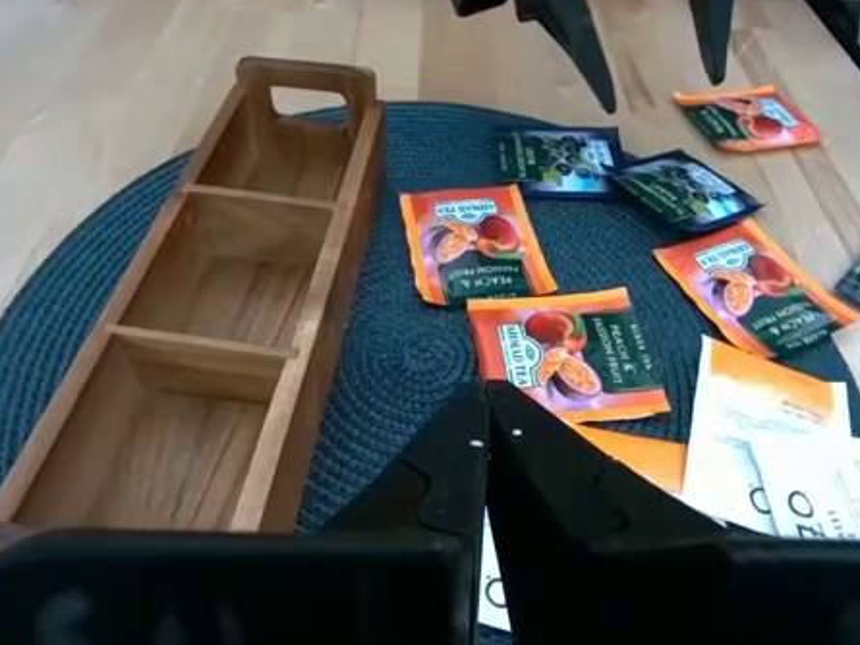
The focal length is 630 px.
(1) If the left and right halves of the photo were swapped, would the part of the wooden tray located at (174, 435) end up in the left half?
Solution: no
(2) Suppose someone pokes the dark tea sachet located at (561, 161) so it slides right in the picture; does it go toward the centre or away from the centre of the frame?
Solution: away from the centre
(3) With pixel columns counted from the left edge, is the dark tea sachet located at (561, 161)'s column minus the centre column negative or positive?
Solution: positive
